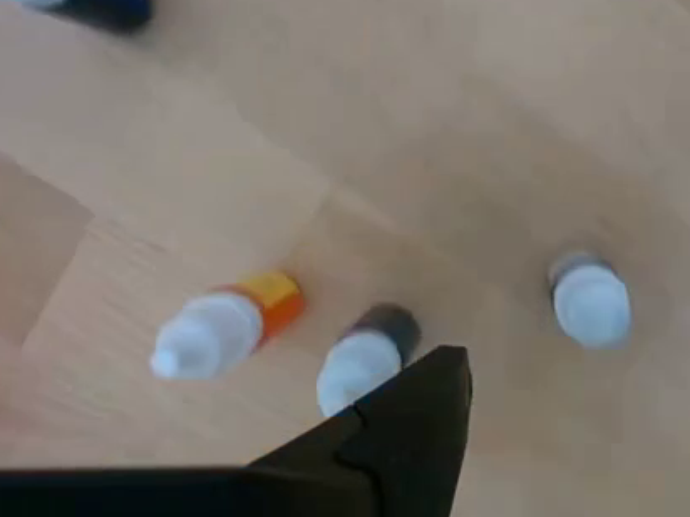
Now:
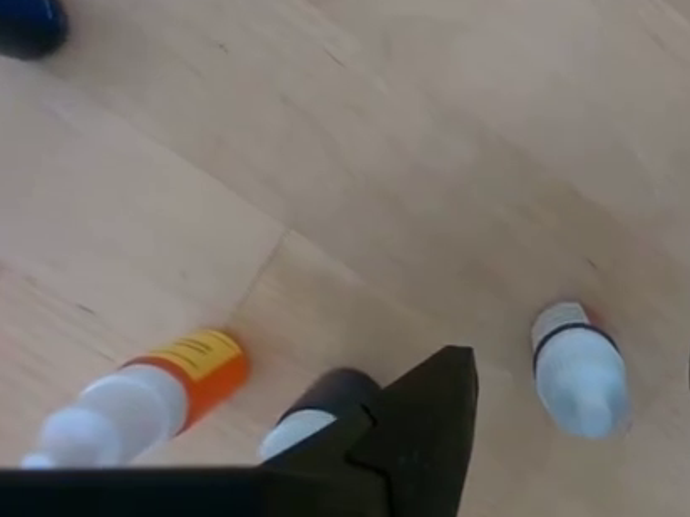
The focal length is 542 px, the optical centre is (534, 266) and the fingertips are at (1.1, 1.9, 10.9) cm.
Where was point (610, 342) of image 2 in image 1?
[617, 275]
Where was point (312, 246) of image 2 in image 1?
[355, 200]
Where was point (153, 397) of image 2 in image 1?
[242, 317]
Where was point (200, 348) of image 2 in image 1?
[267, 283]
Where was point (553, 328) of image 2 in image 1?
[568, 266]
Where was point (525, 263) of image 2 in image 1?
[542, 214]
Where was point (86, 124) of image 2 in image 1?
[165, 91]
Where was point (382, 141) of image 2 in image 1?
[417, 109]
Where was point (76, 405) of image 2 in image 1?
[184, 318]
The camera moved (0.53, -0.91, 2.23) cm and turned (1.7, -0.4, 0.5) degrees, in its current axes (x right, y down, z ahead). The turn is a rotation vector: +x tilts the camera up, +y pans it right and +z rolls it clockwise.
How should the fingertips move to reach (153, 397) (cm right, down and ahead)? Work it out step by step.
In image 1: (242, 317)
Lens distortion: small
With the camera's turn undone = (242, 317) rotated by (-1.7, 0.4, -0.5) degrees = (246, 336)
Disparity in x = 246 − 153 = 93 px
Pixels from centre = 246 − 534 = -288 px
Depth = (focal length × move right − pixels from centre × move ahead) ÷ disparity = (542 × 0.53 − (-288) × 2.23) ÷ 93 = (287.26 − (-642.24)) ÷ 93 = 929.5 ÷ 93 = 10.0 cm
Right of the camera = (x − centre x) × depth ÷ focal length = (153 − 534) × 10.0 ÷ 542 = -7.0 cm
Down from the camera = (y − centre y) × depth ÷ focal length = (397 − 266) × 10.0 ÷ 542 = 2.4 cm
From the fingertips = (right, down, depth) − fingertips = (-7.0, 2.4, 10.0) − (1.1, 1.9, 10.9) = (-8.1, 0.5, -0.9) cm
Between the fingers? no
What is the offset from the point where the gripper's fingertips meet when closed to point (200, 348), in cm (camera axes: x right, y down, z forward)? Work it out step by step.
In image 1: (267, 283)
Lens distortion: small
With the camera's turn undone = (267, 283) rotated by (-1.7, 0.4, -0.5) degrees = (272, 301)
Disparity in x = 272 − 200 = 72 px
Pixels from centre = 272 − 534 = -262 px
Depth = (focal length × move right − pixels from centre × move ahead) ÷ disparity = (542 × 0.53 − (-262) × 2.23) ÷ 72 = (287.26 − (-584.26)) ÷ 72 = 871.52 ÷ 72 = 12.1 cm
Right of the camera = (x − centre x) × depth ÷ focal length = (200 − 534) × 12.1 ÷ 542 = -7.5 cm
Down from the camera = (y − centre y) × depth ÷ focal length = (348 − 266) × 12.1 ÷ 542 = 1.8 cm
From the fingertips = (right, down, depth) − fingertips = (-7.5, 1.8, 12.1) − (1.1, 1.9, 10.9) = (-8.6, -0.1, 1.2) cm
Between the fingers? no
